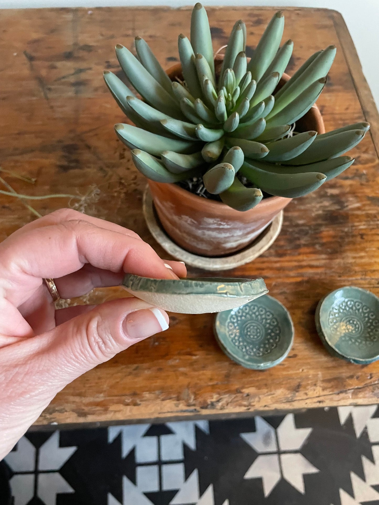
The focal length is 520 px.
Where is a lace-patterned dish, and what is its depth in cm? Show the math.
Pixel: (255, 332)
Opposite edges: (215, 336), (293, 331)
Span in pixels = sqrt((293 - 215)^2 + (336 - 331)^2) = 78 px
Real span: about 5.7 cm
Depth = focal length * real span / span in pixels = 520 * 5.7 / 78 = 38.0 cm
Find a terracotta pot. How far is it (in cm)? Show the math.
Pixel: (215, 215)
Opposite edges: (177, 243), (320, 112)
Span in pixels = sqrt((320 - 177)^2 + (243 - 112)^2) = 194 px
Real span: about 12.3 cm
Depth = focal length * real span / span in pixels = 520 * 12.3 / 194 = 33.0 cm
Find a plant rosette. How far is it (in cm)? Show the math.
Pixel: (227, 132)
Opposite edges: (104, 76), (332, 177)
Span in pixels = sqrt((332 - 104)^2 + (177 - 76)^2) = 249 px
Real span: about 14.9 cm
Depth = focal length * real span / span in pixels = 520 * 14.9 / 249 = 31.1 cm
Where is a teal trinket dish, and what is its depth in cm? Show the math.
Pixel: (195, 293)
Opposite edges: (124, 288), (267, 292)
Span in pixels = sqrt((267 - 124)^2 + (292 - 288)^2) = 143 px
Real span: about 6.5 cm
Depth = focal length * real span / span in pixels = 520 * 6.5 / 143 = 23.6 cm
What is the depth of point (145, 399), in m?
0.354
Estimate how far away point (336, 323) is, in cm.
38.6
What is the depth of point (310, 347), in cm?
37.6
